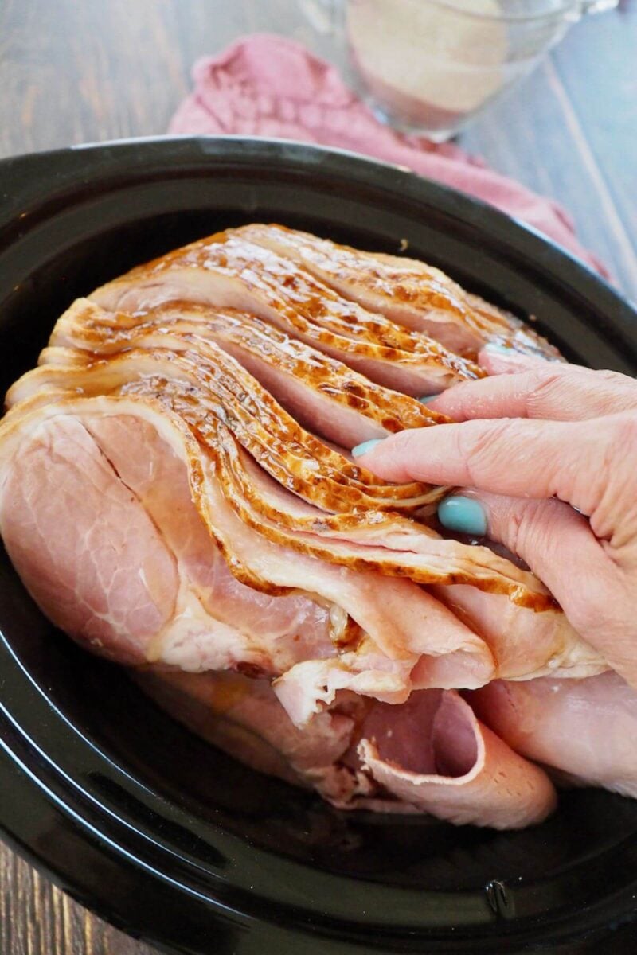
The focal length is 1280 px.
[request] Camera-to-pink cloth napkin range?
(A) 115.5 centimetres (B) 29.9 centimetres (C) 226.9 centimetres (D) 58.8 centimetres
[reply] D
